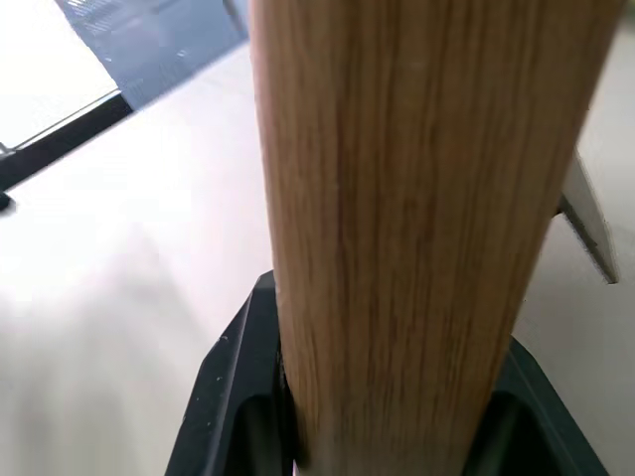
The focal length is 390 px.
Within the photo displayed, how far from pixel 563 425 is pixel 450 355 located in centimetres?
2.0

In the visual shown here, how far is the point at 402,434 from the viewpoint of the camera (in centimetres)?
5.9

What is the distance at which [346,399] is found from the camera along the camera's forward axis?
5.6 centimetres

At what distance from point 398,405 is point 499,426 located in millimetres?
16

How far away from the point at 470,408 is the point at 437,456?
10 millimetres

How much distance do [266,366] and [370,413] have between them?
17 millimetres

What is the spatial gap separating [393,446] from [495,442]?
1.6 centimetres

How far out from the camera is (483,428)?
0.060 metres

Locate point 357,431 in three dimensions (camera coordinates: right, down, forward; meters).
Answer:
(0.006, 0.029, 0.059)

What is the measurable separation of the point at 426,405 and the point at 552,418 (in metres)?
0.018

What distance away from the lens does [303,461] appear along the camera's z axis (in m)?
0.064

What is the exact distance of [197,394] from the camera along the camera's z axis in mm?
58

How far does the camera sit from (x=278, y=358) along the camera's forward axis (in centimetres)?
6.1

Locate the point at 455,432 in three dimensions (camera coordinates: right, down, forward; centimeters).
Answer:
(2.1, 3.0, 5.9)

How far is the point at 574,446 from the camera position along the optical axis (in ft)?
0.181

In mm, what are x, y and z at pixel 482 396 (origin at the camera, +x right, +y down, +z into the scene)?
(24, 23, 58)

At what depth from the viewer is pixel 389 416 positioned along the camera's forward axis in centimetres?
5.7

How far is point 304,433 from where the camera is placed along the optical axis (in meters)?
0.062
